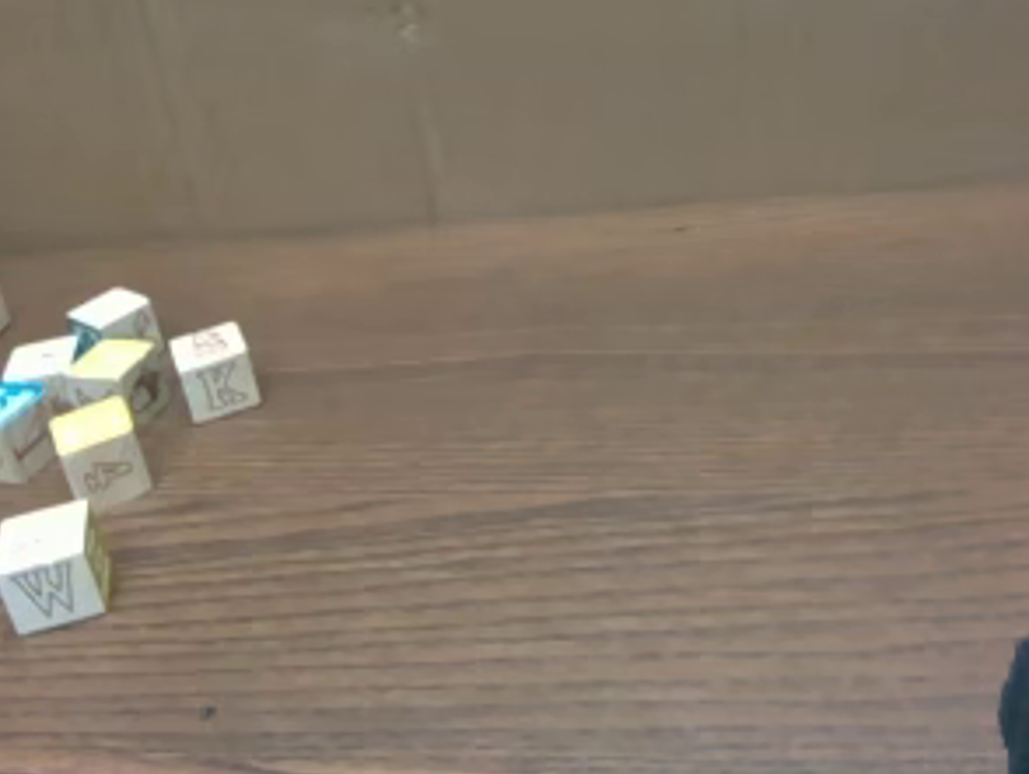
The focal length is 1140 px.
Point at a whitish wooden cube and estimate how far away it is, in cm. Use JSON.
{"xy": [50, 562], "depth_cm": 37.9}
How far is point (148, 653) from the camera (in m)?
0.373
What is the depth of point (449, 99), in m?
0.630
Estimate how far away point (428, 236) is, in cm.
64.8
